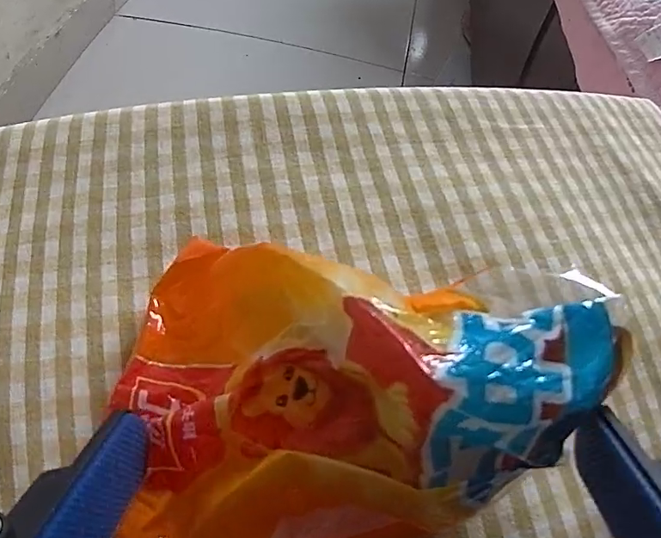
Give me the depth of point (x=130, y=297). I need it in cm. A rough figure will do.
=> 16 cm
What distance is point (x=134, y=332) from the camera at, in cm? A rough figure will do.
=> 15 cm
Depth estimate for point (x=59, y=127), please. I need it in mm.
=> 183 mm
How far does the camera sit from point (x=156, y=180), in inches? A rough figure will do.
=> 7 in
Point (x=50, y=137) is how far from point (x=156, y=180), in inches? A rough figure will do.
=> 2 in
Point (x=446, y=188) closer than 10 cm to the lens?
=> no
